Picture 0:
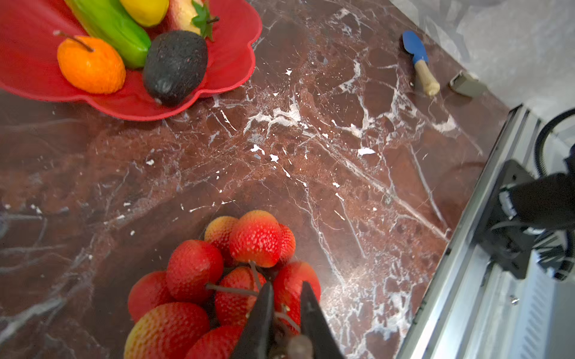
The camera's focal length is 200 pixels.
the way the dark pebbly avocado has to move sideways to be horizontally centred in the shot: right.
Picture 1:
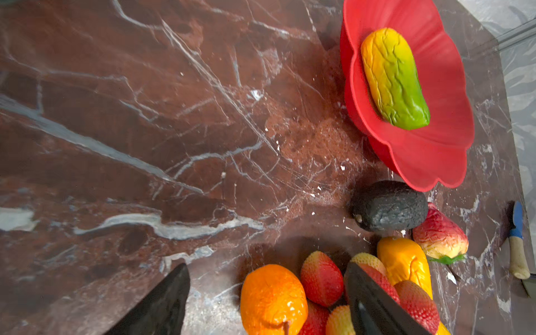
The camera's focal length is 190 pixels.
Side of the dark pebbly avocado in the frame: right.
